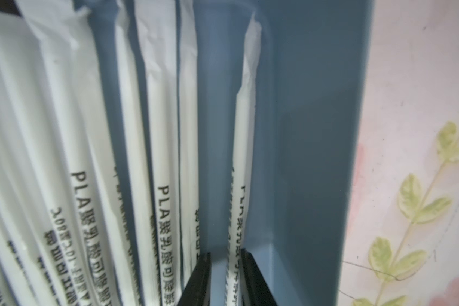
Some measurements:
Question: Report the horizontal and vertical correction that brings the gripper in line with the straw at (244, 127). In cm, please. A rough figure will do. Say it as you would aloud.
Answer: one centimetre right and six centimetres up

Question: From the tips of the fingers, how far forward along the approach axis is the straw at (244, 127) (cm)? A rough figure will do. Say it as you would aloud.
Answer: two centimetres

